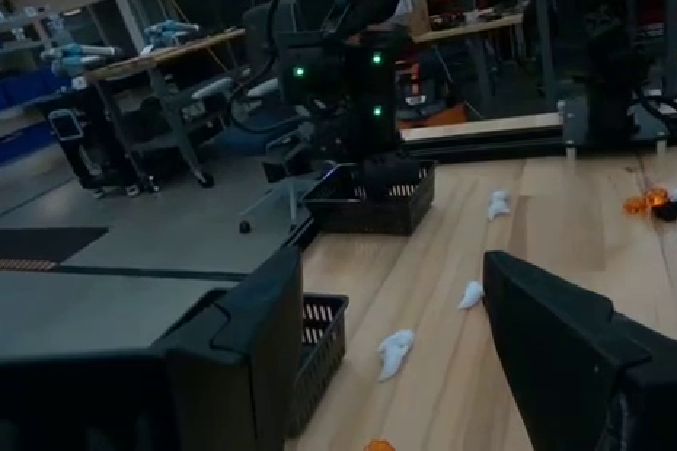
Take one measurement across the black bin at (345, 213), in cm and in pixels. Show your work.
Physical size: about 16.7 cm
Opposite edges: (303, 197), (433, 197)
Size in the image = 433 - 303 = 130 px
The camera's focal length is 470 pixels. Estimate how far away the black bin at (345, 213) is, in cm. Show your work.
Distance = focal length * physical size / size in the image = 470 * 16.7 / 130 = 60.4 cm
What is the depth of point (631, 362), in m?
0.06
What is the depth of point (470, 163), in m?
0.70
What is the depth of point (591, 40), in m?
0.57
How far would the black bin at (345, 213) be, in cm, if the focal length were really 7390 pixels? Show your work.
Distance = focal length * physical size / size in the image = 7390 * 16.7 / 130 = 949.3 cm
